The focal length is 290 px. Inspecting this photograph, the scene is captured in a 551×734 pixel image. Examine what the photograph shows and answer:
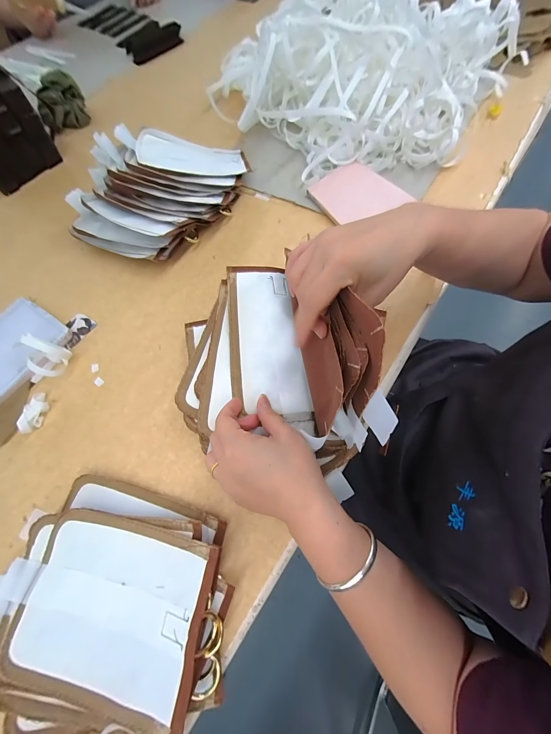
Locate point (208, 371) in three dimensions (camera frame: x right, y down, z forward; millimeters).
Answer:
(-73, 5, 323)

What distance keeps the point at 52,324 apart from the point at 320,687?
154.3 cm

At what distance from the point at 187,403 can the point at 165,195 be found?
1.102 feet

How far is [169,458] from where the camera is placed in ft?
1.122

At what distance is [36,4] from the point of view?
0.682 m

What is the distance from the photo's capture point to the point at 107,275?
0.458 meters

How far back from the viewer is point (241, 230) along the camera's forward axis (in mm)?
478

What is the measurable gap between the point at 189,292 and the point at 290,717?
58.63 inches

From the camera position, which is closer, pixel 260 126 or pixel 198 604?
pixel 198 604

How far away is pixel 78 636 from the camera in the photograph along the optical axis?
0.258 m

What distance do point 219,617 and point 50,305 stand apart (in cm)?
46.2

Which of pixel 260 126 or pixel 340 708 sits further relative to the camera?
pixel 340 708

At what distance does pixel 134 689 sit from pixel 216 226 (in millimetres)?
544

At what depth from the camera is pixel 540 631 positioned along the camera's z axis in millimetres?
148

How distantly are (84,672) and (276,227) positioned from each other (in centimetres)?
55.7

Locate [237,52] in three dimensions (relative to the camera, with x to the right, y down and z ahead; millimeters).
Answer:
(-74, -615, 576)

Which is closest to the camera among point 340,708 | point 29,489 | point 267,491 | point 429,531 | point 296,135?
point 267,491

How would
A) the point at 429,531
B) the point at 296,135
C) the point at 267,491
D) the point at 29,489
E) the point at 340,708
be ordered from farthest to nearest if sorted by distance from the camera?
the point at 340,708, the point at 296,135, the point at 29,489, the point at 429,531, the point at 267,491

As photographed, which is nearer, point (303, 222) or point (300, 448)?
point (300, 448)

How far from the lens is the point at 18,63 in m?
0.697

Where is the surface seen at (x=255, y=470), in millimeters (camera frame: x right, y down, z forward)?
(-16, 83, 236)

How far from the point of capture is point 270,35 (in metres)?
0.441

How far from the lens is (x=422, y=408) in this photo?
1.157ft
